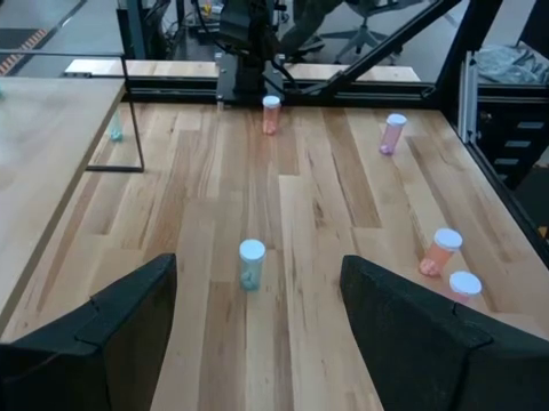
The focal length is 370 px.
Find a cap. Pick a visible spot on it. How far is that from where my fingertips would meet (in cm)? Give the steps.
Where the fingertips would meet: pixel (267, 273), depth ~ 11.0 cm
Cap: pixel (464, 283), depth ~ 35.0 cm
Forward = object depth - fingertip depth = 35.0 - 11.0 = 24.0 cm
Right of the fingertips ~ 21.1 cm
Down from the fingertips ~ 5.3 cm
Total distance = sqrt(forward**2 + right**2 + down**2) = sqrt(24.0**2 + 21.1**2 + 5.3**2) = 32.4 cm
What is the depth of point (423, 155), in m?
0.59
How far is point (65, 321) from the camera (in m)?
0.07
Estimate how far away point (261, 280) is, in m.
0.43
